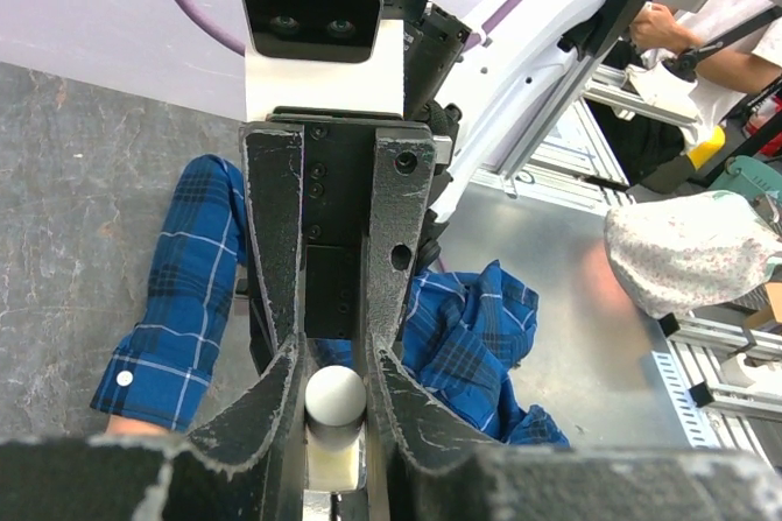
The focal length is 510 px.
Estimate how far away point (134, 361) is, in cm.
42.7
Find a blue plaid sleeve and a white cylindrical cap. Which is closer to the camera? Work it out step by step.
Blue plaid sleeve: at (160, 367), depth: about 42.9 cm
White cylindrical cap: at (335, 387), depth: about 12.4 cm
Comparison: 12.4 < 42.9
Answer: white cylindrical cap
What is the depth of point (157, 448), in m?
0.035
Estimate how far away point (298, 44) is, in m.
0.181
